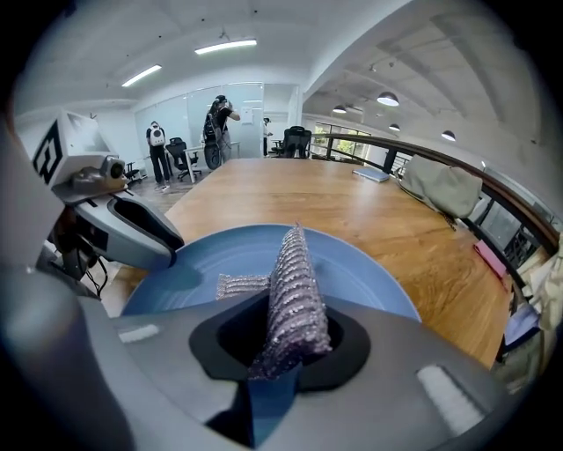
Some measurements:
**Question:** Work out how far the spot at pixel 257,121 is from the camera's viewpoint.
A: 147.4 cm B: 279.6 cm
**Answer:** B

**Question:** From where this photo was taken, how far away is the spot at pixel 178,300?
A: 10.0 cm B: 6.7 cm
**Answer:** A

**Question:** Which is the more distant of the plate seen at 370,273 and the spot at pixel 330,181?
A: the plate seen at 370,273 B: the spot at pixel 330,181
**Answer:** B

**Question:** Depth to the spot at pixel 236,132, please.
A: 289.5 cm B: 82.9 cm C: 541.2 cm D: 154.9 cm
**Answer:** A

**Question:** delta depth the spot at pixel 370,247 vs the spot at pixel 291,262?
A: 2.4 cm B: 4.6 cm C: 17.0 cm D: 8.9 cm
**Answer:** D

